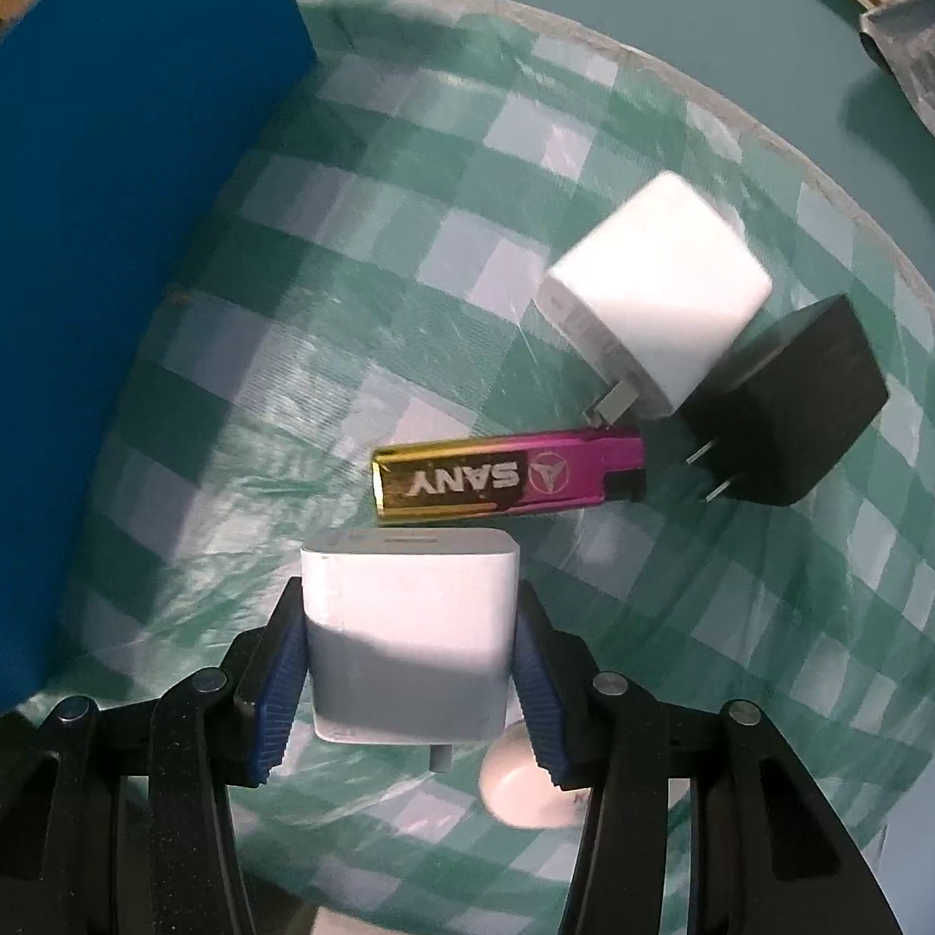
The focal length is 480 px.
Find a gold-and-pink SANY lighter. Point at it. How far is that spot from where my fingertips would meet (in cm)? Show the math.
Where the fingertips would meet: pixel (412, 604), depth: about 12.9 cm
Gold-and-pink SANY lighter: pixel (562, 470), depth: about 12.7 cm
Ahead = object depth - fingertip depth = 12.7 - 12.9 = -0.2 cm
Right of the fingertips: about 4.2 cm
Down from the fingertips: about -3.7 cm
Straight-line distance = sqrt(ahead^2 + right^2 + down^2) = sqrt((-0.2)^2 + 4.2^2 + (-3.7)^2) = 5.6 cm
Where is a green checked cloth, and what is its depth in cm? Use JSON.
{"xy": [348, 307], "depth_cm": 14.0}
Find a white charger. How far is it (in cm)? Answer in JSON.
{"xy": [660, 289], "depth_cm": 10.5}
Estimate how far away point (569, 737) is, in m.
0.065
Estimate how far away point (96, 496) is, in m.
0.149
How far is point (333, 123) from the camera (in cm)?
13.7
